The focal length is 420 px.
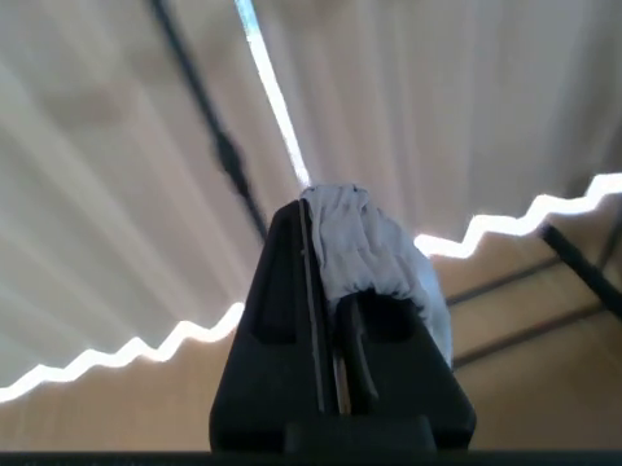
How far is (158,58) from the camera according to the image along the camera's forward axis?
0.70 meters

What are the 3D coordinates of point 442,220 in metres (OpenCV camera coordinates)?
(0.362, -0.036, 1.211)

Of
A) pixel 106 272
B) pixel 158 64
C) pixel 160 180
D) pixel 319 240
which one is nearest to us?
pixel 319 240

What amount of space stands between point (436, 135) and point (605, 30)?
0.38 meters

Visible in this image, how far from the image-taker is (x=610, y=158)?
1.21 meters

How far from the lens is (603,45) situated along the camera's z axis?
0.93 m

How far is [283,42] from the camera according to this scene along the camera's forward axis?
72.4cm

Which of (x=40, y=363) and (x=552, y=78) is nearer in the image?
(x=552, y=78)

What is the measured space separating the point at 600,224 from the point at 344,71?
2.954 feet

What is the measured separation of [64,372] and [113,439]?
0.30m

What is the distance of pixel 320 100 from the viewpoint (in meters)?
0.85

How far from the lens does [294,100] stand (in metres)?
0.81

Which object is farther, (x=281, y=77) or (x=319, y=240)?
(x=281, y=77)

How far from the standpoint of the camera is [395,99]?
2.884 feet

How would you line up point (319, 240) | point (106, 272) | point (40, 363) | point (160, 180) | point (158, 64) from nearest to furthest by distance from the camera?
point (319, 240) < point (158, 64) < point (160, 180) < point (106, 272) < point (40, 363)

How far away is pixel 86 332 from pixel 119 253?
0.34m

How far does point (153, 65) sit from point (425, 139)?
603 mm

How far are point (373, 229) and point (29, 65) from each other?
75.5cm

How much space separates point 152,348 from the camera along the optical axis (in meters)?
1.30

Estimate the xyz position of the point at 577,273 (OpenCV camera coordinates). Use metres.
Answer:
(0.699, 0.107, 1.163)

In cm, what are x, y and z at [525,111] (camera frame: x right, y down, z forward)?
(48.6, -27.7, 99.9)

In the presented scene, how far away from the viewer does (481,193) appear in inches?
46.40
